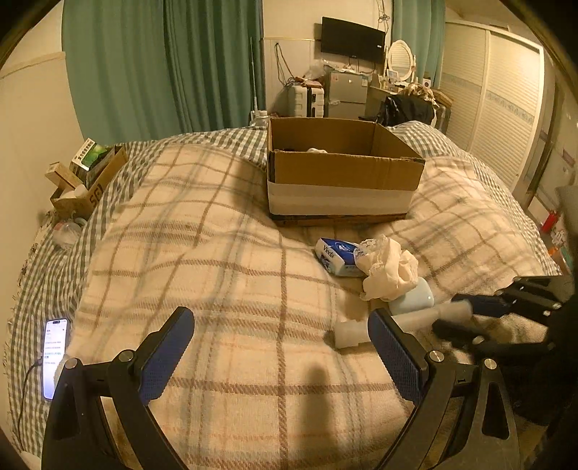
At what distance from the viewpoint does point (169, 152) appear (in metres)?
0.32

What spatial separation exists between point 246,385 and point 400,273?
0.16 metres

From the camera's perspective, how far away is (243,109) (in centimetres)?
195.9

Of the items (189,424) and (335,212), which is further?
(335,212)

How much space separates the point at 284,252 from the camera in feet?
0.72

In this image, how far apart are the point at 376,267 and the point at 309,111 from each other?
193.2 cm

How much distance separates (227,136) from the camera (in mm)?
434

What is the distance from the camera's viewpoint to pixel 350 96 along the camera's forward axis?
1627mm

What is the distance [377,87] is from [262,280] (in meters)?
2.44

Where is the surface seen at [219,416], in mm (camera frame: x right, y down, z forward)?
(-32, 90, 90)

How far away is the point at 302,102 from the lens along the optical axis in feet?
5.29

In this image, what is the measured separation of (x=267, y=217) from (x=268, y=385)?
219 millimetres

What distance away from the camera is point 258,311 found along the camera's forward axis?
154 millimetres

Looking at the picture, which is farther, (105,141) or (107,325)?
(105,141)

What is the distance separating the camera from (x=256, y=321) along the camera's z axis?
146 mm

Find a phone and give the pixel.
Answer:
(54,356)

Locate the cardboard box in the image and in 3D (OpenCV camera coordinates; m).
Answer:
[343, 177], at (0.076, -0.084, 0.252)

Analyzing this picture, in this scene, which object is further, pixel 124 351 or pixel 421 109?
pixel 421 109

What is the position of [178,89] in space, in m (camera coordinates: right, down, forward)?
(-0.988, -1.524, 1.586)
